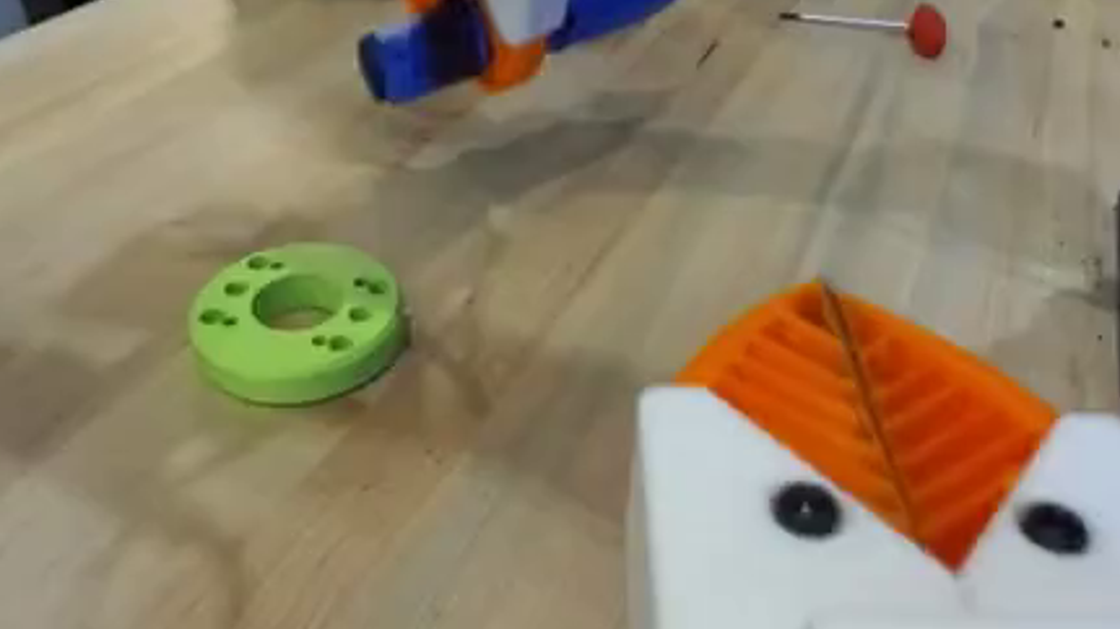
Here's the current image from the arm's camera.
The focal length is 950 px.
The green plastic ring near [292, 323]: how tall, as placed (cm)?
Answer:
2.1 centimeters.
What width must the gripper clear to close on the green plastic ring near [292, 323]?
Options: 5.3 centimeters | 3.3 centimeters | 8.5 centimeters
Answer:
8.5 centimeters
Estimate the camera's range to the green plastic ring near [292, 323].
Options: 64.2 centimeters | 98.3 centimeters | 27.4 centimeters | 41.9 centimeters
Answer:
41.9 centimeters
